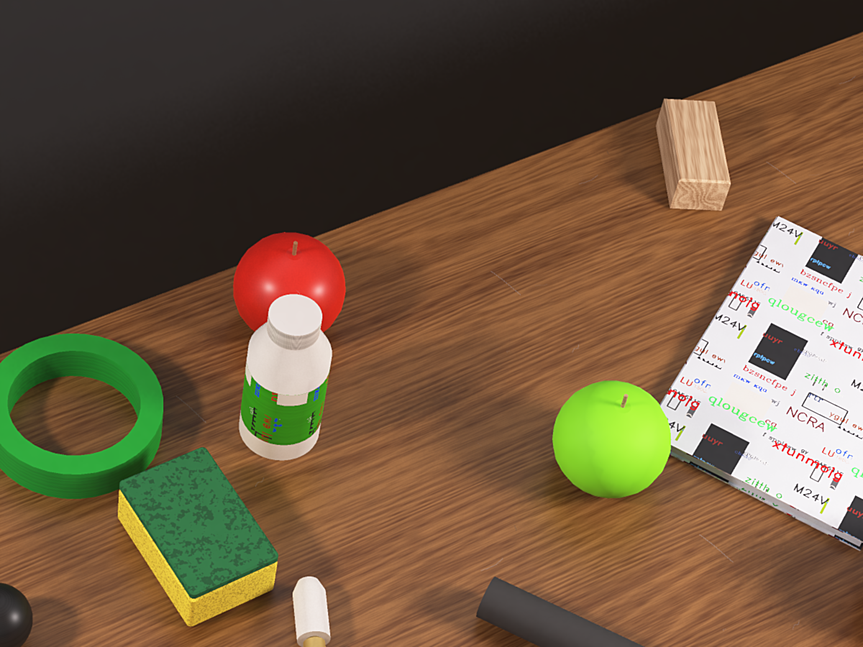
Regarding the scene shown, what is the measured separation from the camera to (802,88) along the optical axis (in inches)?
63.72

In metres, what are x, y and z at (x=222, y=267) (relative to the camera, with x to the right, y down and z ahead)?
(-0.175, -0.047, 1.931)

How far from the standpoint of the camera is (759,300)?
1472 millimetres

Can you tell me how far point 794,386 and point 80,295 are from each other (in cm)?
66.1

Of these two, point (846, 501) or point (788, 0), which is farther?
point (788, 0)

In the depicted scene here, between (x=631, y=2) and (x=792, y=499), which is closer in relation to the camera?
(x=792, y=499)

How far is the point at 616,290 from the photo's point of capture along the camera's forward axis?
1.473 metres

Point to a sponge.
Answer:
[197, 535]

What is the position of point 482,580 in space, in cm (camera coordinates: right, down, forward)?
(2.9, 14.7, 131.7)

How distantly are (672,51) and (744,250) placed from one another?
599mm

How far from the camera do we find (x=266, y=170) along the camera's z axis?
1.866 m

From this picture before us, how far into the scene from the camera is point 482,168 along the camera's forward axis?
6.701ft

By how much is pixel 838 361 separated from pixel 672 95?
0.723 meters

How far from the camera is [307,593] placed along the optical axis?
50.16 inches

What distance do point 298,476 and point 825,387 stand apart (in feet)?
1.110

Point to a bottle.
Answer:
(285, 380)

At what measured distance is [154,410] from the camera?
4.372ft

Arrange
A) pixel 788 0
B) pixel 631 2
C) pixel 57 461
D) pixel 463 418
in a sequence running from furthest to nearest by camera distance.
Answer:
pixel 788 0 → pixel 631 2 → pixel 463 418 → pixel 57 461

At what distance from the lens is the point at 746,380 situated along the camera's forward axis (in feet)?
4.684
